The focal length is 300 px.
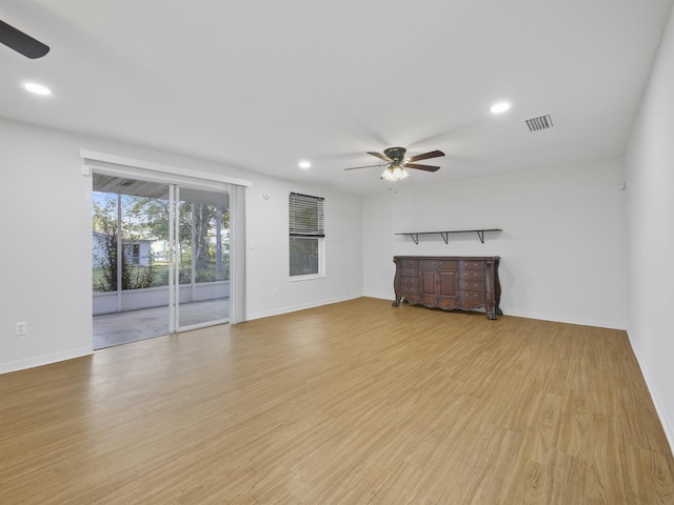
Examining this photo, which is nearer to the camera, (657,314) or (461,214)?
(657,314)

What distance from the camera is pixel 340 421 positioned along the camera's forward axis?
206 centimetres

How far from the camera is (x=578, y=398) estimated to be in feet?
7.68

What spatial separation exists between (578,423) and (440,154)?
271 centimetres

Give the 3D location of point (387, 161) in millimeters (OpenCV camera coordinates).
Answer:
(697, -1269, 4148)

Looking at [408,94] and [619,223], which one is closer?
[408,94]

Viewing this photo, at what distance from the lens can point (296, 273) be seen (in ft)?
19.7

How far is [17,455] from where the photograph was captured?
5.73ft

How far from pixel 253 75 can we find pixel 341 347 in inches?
114

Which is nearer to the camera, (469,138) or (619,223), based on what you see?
(469,138)

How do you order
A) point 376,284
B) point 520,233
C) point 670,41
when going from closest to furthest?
point 670,41 < point 520,233 < point 376,284

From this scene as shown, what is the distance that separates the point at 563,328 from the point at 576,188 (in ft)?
7.02

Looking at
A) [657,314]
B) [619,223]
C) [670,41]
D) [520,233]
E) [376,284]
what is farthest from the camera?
[376,284]

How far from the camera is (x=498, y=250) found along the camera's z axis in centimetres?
533

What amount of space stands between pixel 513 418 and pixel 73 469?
2712mm

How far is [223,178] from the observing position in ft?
15.0

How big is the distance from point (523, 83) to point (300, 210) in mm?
4252

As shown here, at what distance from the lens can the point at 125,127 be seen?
317 cm

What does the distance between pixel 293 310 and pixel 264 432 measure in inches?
148

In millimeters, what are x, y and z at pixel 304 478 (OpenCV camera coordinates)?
(-167, 1175, 1549)

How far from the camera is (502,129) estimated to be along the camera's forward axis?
3303mm

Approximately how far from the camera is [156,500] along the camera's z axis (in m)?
1.41

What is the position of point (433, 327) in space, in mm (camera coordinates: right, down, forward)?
(1427, 1115, 4410)
